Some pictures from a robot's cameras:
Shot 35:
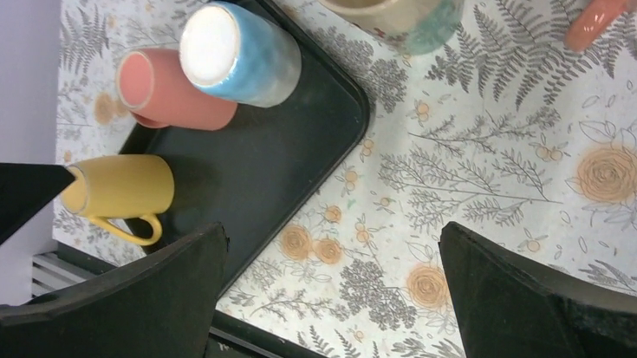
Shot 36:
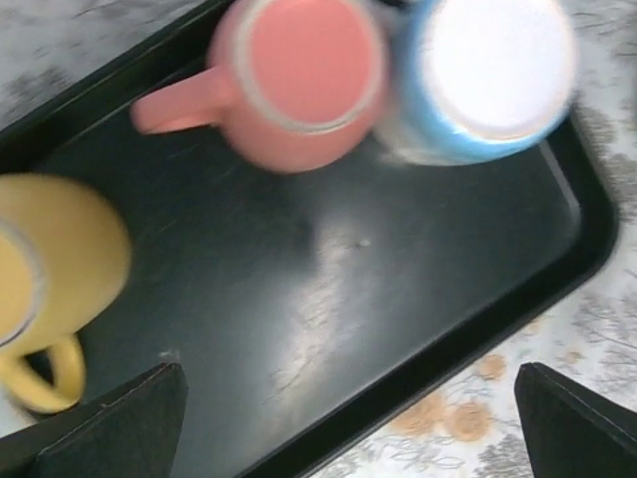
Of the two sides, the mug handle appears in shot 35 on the right.
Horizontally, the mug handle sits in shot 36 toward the left.
